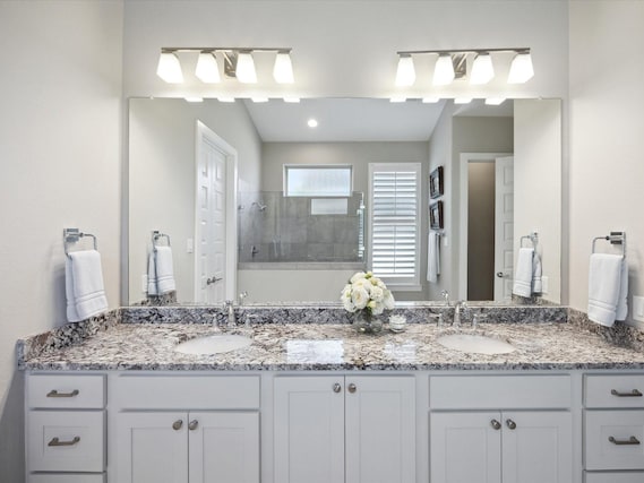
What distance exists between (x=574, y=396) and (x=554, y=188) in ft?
3.72

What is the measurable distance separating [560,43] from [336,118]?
134cm

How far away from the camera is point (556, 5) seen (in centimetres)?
201

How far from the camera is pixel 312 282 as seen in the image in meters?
2.13

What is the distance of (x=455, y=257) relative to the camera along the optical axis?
211 cm

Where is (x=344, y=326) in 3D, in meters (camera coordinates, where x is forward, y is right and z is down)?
(2.03, 0.13, 0.48)

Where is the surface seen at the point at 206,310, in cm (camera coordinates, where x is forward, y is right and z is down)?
(212, -66, 40)

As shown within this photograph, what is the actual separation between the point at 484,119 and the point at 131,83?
2034mm

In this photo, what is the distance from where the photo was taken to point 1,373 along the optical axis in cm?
141

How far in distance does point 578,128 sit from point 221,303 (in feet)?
7.28

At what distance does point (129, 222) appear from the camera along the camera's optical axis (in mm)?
2096

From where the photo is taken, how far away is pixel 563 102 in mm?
2021

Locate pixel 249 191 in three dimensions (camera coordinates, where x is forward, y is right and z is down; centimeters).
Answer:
(216, -42, -29)

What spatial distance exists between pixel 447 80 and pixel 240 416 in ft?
6.49

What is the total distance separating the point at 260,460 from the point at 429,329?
3.43ft

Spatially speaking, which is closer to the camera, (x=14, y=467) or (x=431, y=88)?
(x=14, y=467)

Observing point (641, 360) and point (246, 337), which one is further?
point (246, 337)

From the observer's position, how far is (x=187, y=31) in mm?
2078

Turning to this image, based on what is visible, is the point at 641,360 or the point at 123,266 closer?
the point at 641,360

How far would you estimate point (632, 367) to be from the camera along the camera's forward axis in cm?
141

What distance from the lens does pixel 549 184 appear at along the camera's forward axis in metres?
2.03
